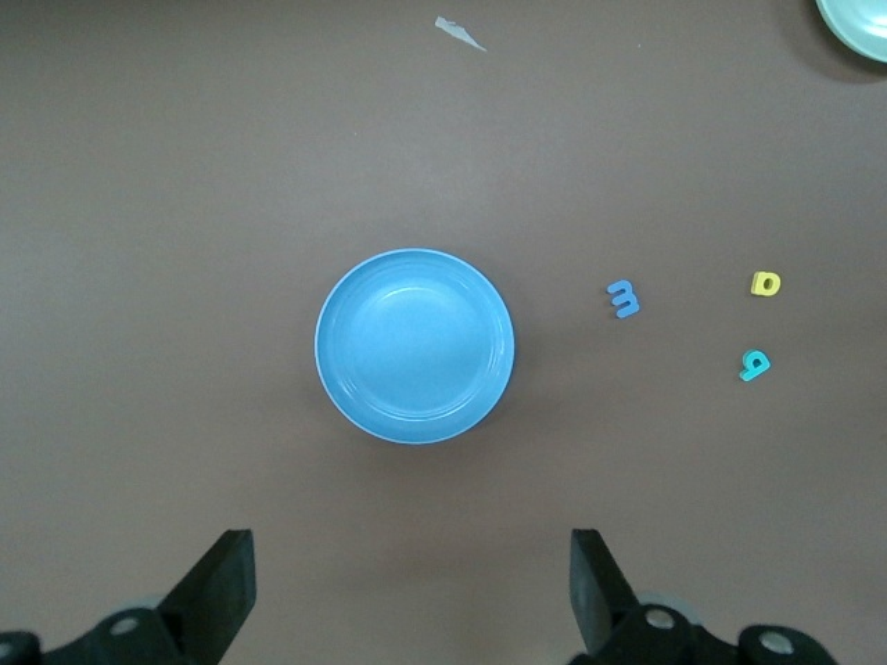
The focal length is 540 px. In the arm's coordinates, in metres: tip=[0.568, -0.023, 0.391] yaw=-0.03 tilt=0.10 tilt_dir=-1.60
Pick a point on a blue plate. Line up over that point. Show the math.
Blue plate: pixel (413, 340)
Spot straight below the gripper: (437, 328)
Offset right in the picture ≈ -0.025 m
Offset up in the picture ≈ -0.011 m
Picture right, in the arm's axes = (cos(yaw), sin(yaw)) = (cos(-0.03), sin(-0.03)) = (1.000, -0.030)
Picture up, in the arm's axes = (-sin(yaw), cos(yaw)) = (0.030, 1.000)
Move = offset right × picture right + offset up × picture up = -0.025 × (1.000, -0.030) + (-0.011) × (0.030, 1.000) = (-0.025, -0.010) m
Target = tip + move = (0.568, -0.023) + (-0.025, -0.010) = (0.543, -0.033) m
Distance to move = √((-0.025)² + (-0.010)²) = 0.027 m
Lined up before the move (within 0.02 m)? 0.027 ≥ 0.02, so no
